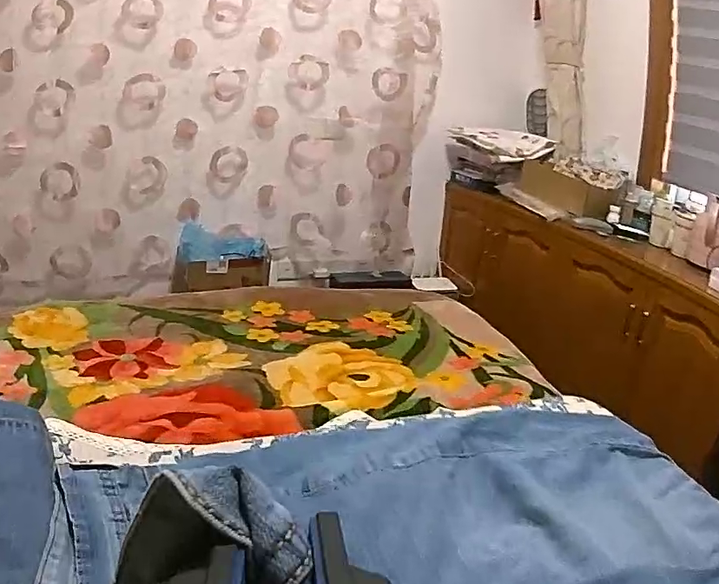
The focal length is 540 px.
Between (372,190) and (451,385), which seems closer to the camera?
(451,385)

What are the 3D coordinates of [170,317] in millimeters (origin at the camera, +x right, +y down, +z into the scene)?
(-470, 55, 1274)

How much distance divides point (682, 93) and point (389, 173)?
1.26 m

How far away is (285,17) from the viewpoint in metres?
1.86

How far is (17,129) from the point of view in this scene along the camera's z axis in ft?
5.21

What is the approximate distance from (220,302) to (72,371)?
1.573 feet

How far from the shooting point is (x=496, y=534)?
1.120ft

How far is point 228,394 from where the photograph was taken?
97.9 centimetres

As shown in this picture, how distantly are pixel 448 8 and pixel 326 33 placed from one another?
0.59 m

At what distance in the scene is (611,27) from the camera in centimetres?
183.0

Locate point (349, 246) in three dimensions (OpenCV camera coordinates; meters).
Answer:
(-0.039, -0.194, 2.242)

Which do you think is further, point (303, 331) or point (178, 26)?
point (178, 26)

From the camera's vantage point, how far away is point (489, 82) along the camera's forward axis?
2.28 meters

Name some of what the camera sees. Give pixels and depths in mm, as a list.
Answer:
- bed (253, 354): 1148 mm
- wooden cabinets (618, 319): 1519 mm

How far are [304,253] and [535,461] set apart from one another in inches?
72.40

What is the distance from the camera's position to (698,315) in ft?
4.08

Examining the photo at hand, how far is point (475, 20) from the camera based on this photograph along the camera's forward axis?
2.15 metres

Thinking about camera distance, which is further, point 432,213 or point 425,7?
point 432,213
